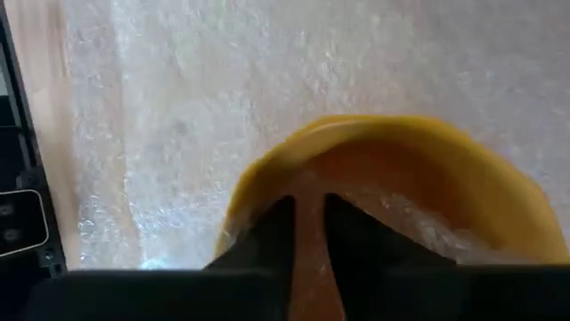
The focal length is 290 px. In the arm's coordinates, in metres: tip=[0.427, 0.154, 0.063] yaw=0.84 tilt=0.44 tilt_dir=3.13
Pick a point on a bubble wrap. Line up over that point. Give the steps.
Bubble wrap: pixel (205, 75)
Going straight down, the gripper lands at: (334, 190)
Gap right in the image ≈ -0.083 m
Gap up in the image ≈ 0.072 m
Image right, in the arm's axes = (cos(yaw), sin(yaw)) = (cos(0.84), sin(0.84)) = (0.667, 0.745)
Image up, in the arm's axes = (-sin(yaw), cos(yaw)) = (-0.745, 0.667)
Move = gap right · image right + gap up · image up = -0.083 · (0.667, 0.745) + 0.072 · (-0.745, 0.667) = (-0.109, -0.014) m
Target = tip + move = (0.427, 0.154) + (-0.109, -0.014) = (0.318, 0.140) m
Distance to move = √((-0.109)² + (-0.014)²) = 0.110 m
Lined up before the move (within 0.02 m)? 0.110 ≥ 0.02, so no
